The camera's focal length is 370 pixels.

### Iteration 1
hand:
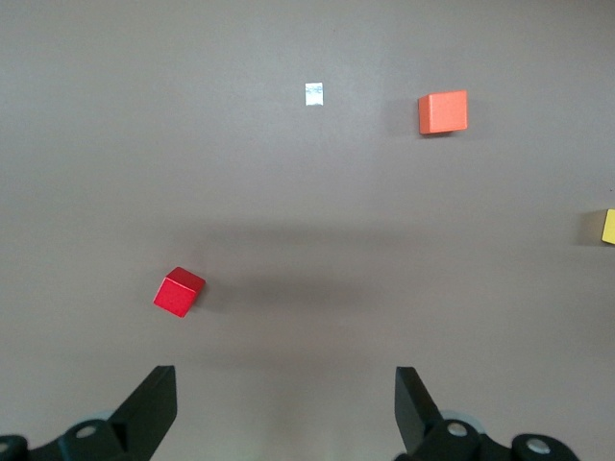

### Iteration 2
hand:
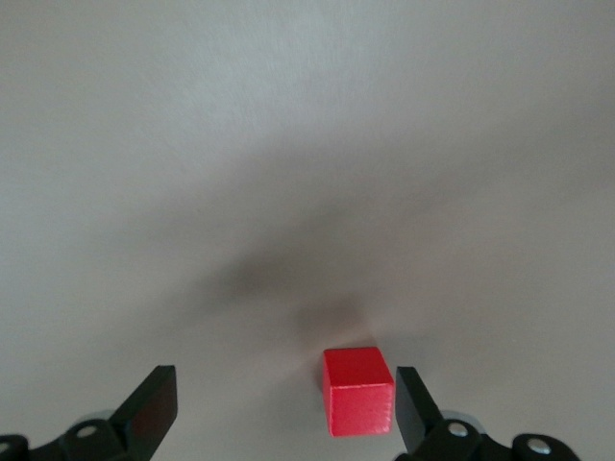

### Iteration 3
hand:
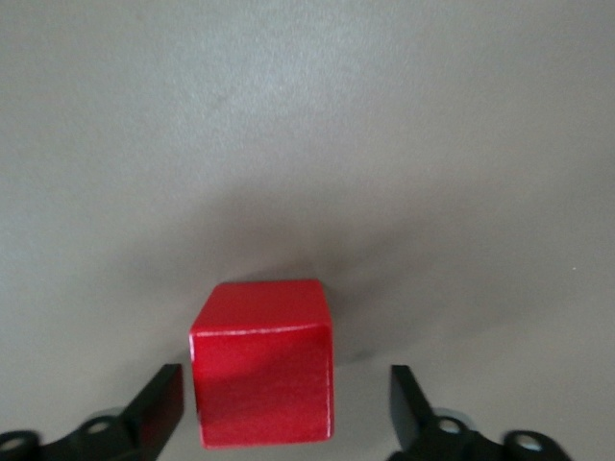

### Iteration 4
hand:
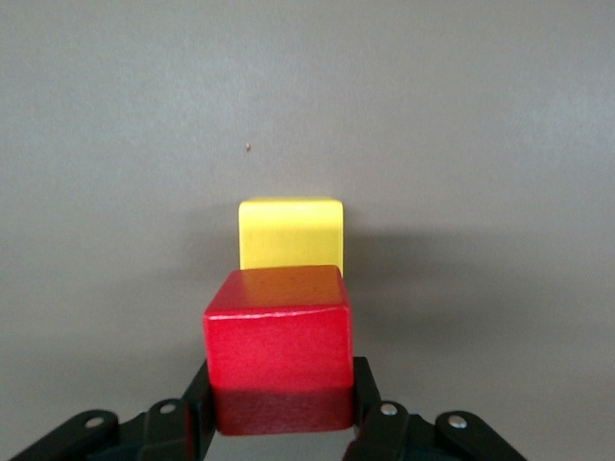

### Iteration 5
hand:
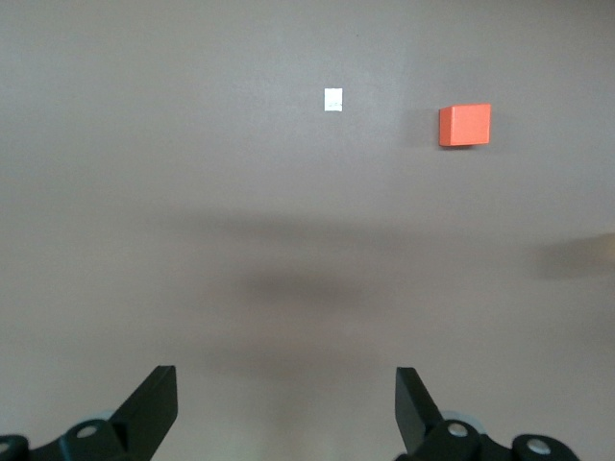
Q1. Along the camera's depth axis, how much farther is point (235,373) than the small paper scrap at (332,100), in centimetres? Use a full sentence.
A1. Compared with the small paper scrap at (332,100), point (235,373) is farther from the lens by 10.0cm.

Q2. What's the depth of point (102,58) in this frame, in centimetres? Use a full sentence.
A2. From the viewpoint of this photo, point (102,58) is 50.1cm away.

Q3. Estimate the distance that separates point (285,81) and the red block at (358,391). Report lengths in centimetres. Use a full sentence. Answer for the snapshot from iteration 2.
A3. In the real scene, point (285,81) and the red block at (358,391) are separated by 23.4cm, point to point.

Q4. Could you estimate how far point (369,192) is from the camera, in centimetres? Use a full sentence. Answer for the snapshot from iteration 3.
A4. From the lens, point (369,192) is about 16.4cm away.

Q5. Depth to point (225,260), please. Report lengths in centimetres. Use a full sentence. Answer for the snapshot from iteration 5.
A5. The distance from the camera to point (225,260) is 56.3cm.

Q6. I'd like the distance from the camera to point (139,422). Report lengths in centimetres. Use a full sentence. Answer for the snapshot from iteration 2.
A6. As far as I can tell, point (139,422) is 11.8cm from the camera.

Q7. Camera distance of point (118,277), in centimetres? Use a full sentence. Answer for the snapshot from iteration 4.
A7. Seen from the camera, point (118,277) lies at a depth of 22.0cm.

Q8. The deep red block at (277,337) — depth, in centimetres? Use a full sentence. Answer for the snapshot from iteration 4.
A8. From where the picture was taken, the deep red block at (277,337) is about 12.6cm away.

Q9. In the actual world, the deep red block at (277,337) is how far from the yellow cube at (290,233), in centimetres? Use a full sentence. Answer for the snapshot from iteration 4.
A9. The distance of the deep red block at (277,337) from the yellow cube at (290,233) is about 6.7cm.

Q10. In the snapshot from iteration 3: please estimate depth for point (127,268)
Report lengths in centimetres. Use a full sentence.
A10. The photo places point (127,268) at a depth of 16.4cm.

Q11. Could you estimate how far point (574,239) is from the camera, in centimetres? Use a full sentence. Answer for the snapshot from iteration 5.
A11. As far as I can tell, point (574,239) is 54.4cm from the camera.

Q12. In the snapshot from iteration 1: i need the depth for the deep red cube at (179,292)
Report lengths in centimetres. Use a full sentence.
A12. The deep red cube at (179,292) has a depth from the camera of 53.8cm.

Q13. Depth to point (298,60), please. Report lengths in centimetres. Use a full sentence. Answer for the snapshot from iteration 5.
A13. From the lens, point (298,60) is about 49.6cm away.

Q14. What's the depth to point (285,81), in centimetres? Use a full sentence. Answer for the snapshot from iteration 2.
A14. Seen from the camera, point (285,81) lies at a depth of 25.7cm.

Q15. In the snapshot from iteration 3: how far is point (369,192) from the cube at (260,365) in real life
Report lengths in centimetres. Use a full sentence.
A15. From the cube at (260,365) to point (369,192) it is 8.6cm.

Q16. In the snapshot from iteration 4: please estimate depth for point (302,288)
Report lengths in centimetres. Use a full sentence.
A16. The depth of point (302,288) is 14.7cm.

